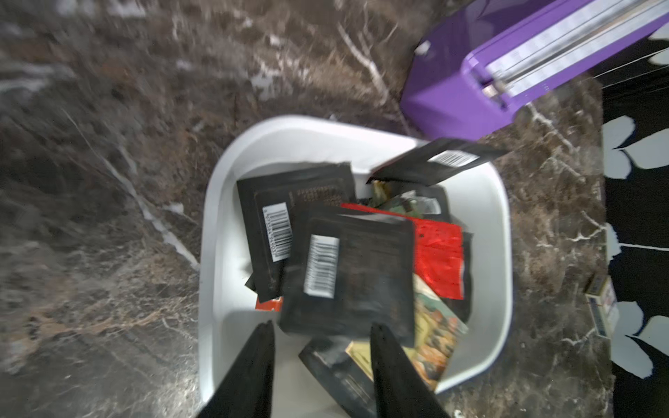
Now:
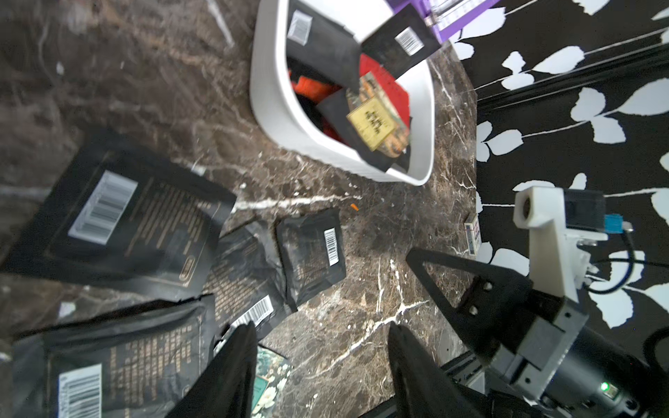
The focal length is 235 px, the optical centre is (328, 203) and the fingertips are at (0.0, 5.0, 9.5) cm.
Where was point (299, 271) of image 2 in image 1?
out of view
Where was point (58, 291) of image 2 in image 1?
out of view
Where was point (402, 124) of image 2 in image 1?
[446, 311]
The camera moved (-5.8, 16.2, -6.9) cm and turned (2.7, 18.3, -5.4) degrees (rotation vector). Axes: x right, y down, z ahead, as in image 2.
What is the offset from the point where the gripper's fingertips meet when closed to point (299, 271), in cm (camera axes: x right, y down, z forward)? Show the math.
In image 1: out of view, so can't triangulate
Estimated depth ≈ 22.4 cm
Right of the camera ≈ -2.7 cm
Down from the camera ≈ 6.1 cm
From the fingertips = (right, down, depth) - fingertips = (-2.7, 6.1, 22.4) - (0.0, 5.0, 9.5) = (-2.7, 1.1, 12.9) cm
If I closed now, would that point be between the fingertips? no
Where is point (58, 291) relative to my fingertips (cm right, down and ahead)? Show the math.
In image 1: out of view, so can't triangulate
Estimated depth ≈ 12.0 cm
Right of the camera ≈ -13.8 cm
Down from the camera ≈ 4.3 cm
From the fingertips = (right, down, depth) - fingertips = (-13.8, 4.3, 12.0) - (0.0, 5.0, 9.5) = (-13.8, -0.7, 2.5) cm
If I closed now, would that point be between the fingertips? no
